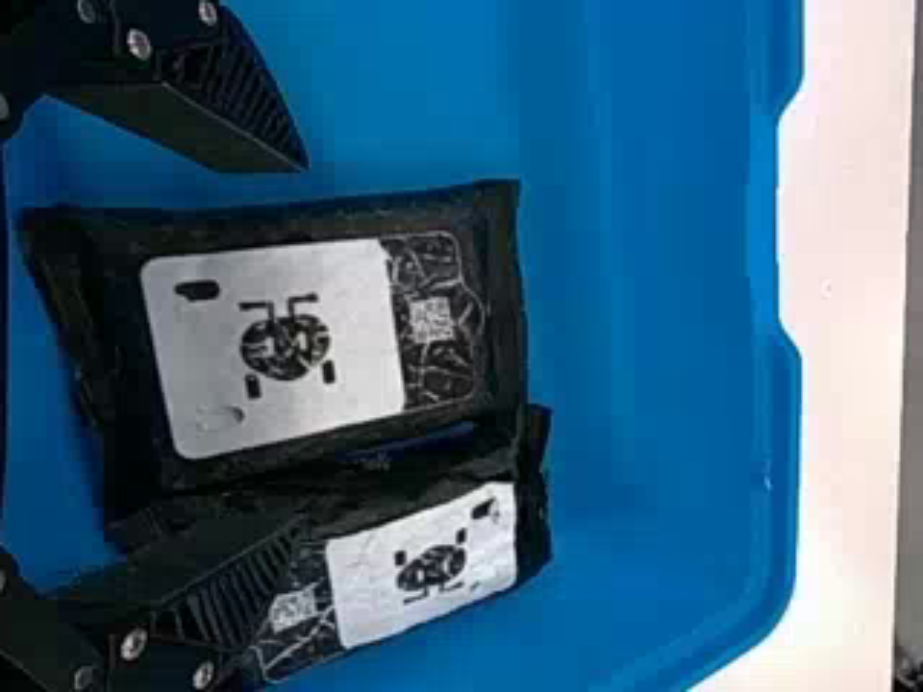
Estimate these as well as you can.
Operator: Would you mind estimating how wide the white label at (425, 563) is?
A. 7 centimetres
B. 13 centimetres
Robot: A
